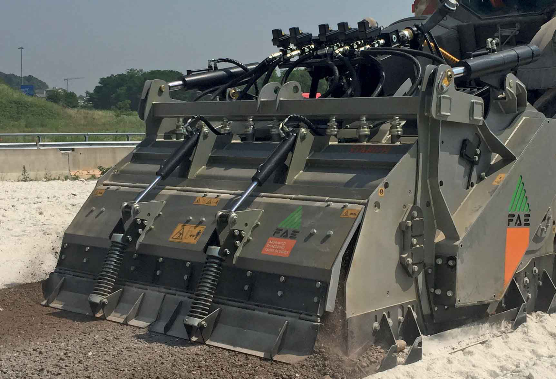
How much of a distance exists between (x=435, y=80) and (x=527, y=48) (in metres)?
1.33

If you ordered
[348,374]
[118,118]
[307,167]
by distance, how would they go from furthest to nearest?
[118,118] > [307,167] > [348,374]

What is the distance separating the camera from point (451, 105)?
417 centimetres

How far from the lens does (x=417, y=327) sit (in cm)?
399

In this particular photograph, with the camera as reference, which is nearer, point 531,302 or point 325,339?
point 325,339

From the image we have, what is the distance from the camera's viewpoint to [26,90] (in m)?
54.9

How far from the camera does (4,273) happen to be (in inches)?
259

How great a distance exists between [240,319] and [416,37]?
2.50 meters

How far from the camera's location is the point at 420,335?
12.9ft

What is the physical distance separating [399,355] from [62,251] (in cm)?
233

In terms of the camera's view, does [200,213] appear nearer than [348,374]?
No

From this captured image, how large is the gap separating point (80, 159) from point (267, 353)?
40.9 ft

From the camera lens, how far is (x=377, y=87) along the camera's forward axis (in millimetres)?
5265

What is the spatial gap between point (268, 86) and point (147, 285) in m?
1.34

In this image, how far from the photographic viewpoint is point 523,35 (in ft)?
19.8

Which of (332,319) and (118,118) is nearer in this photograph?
(332,319)

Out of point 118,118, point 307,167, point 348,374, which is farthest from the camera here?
point 118,118

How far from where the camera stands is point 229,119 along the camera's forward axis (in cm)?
506

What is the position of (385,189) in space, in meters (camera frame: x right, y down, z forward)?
(0.53, 0.00, 3.93)

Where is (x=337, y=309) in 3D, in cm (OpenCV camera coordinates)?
(28, 55, 375)

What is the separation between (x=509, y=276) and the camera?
447 cm

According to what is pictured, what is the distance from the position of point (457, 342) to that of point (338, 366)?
2.64 ft

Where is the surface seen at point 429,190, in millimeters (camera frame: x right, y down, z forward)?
(779, 4, 4119)
